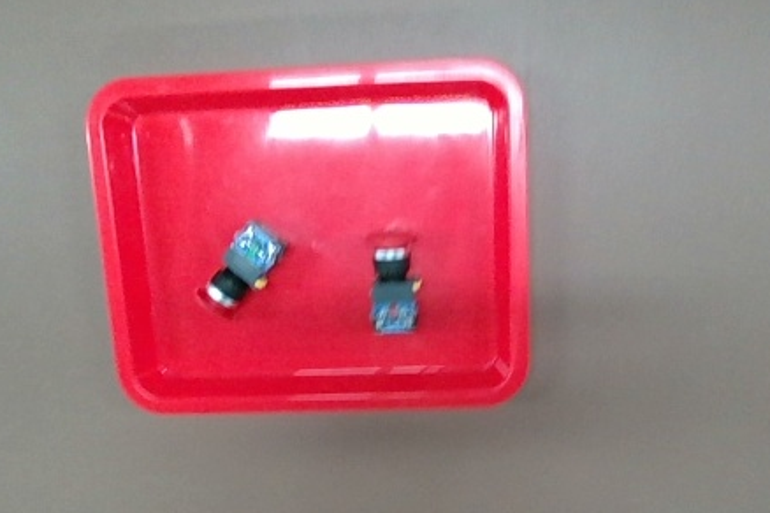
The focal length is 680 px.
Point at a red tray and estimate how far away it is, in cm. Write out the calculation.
Location: (338, 157)
Opposite edges: (103, 246), (526, 230)
Size in pixels = sqrt((526 - 103)^2 + (246 - 230)^2) = 423 px
Real size: about 33.0 cm
Distance from the camera = focal length * real size / size in pixels = 680 * 33.0 / 423 = 53.0 cm
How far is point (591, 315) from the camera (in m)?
0.555
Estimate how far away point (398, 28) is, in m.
0.519
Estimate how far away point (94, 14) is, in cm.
52.7
